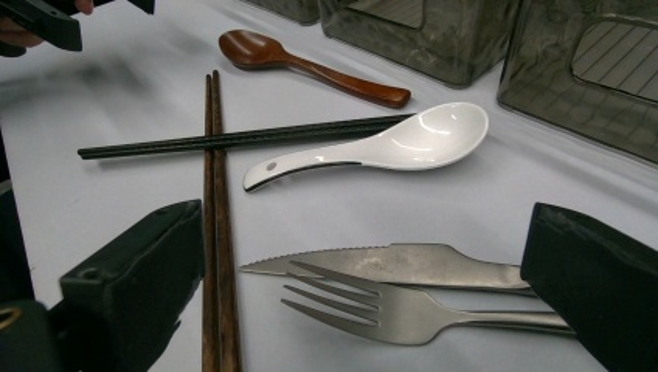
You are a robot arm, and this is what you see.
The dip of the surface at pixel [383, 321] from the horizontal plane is 2°.
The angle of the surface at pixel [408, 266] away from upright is 88°.
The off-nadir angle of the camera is 42°.
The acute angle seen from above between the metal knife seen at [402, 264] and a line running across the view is 9°.
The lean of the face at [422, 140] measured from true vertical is 79°.
